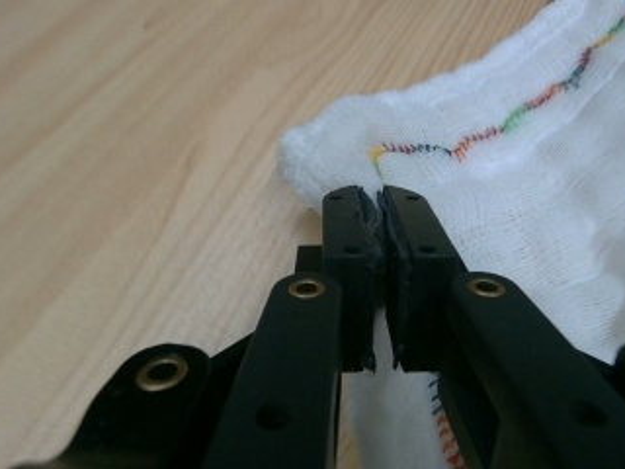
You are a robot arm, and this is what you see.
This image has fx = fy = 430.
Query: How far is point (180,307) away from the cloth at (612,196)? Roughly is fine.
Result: Approx. 124 mm.
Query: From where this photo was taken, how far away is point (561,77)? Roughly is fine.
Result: Approx. 139 mm.
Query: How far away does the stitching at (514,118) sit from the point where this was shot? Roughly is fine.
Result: Approx. 129 mm.
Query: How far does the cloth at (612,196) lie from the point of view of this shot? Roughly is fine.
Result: Approx. 106 mm.
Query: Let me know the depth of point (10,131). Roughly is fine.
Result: Approx. 169 mm.
